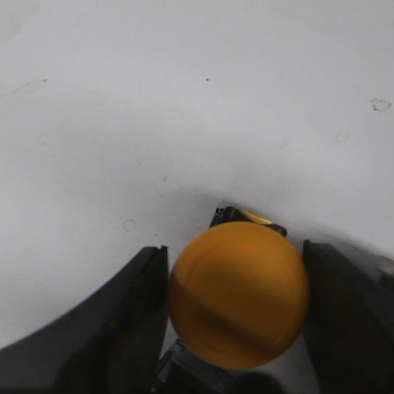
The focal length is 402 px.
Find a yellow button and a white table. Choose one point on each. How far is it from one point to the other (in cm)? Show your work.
Yellow button: at (240, 294), depth ~ 10.6 cm
White table: at (217, 98), depth ~ 18.4 cm
Gap in the image plane ~ 6.7 cm
Depth gap = 18.4 - 10.6 = 7.8 cm
Total distance = sqrt(gap in the image plane**2 + depth gap**2) = sqrt(6.7**2 + 7.8**2) = 10.3 cm
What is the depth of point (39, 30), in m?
0.180
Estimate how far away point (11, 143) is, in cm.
17.7
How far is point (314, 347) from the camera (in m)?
0.110
